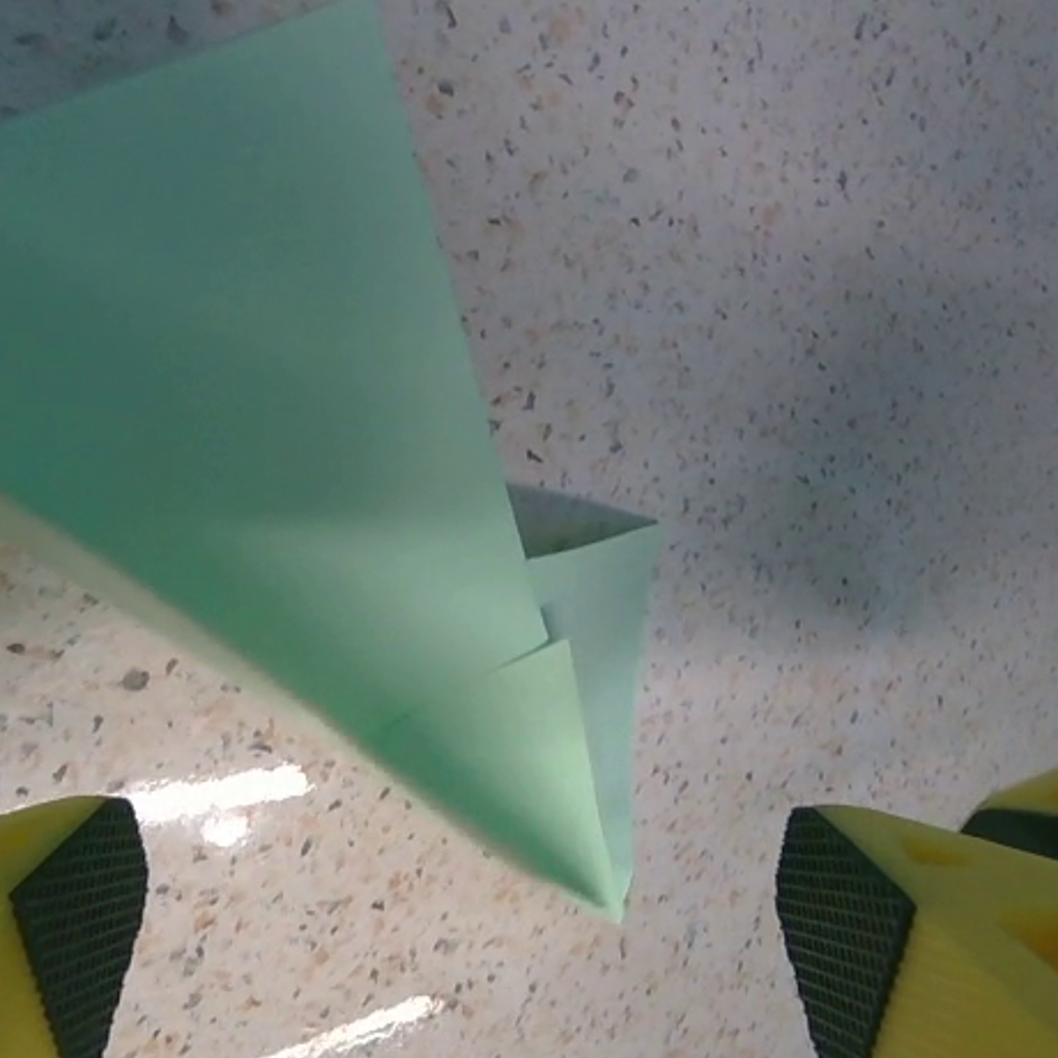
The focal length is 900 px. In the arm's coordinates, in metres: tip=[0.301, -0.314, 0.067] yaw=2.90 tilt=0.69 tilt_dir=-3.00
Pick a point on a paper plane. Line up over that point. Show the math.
Paper plane: at (242, 401)
Where the gripper would land: (241, 672)
Error right in the picture ≈ 0.000 m
Error up in the picture ≈ 0.042 m
Picture right, in the arm's axes = (cos(yaw), sin(yaw)) = (cos(2.90), sin(2.90)) = (-0.971, 0.239)
Picture up, in the arm's axes = (-sin(yaw), cos(yaw)) = (-0.239, -0.971)
Move = error right · picture right + error up · picture up = 0.000 · (-0.971, 0.239) + 0.042 · (-0.239, -0.971) = (-0.010, -0.041) m
Target = tip + move = (0.301, -0.314) + (-0.010, -0.041) = (0.291, -0.355) m
Distance to move = √((-0.010)² + (-0.041)²) = 0.042 m
Lined up to begin with (within 0.02 m)? 0.042 ≥ 0.02, so no
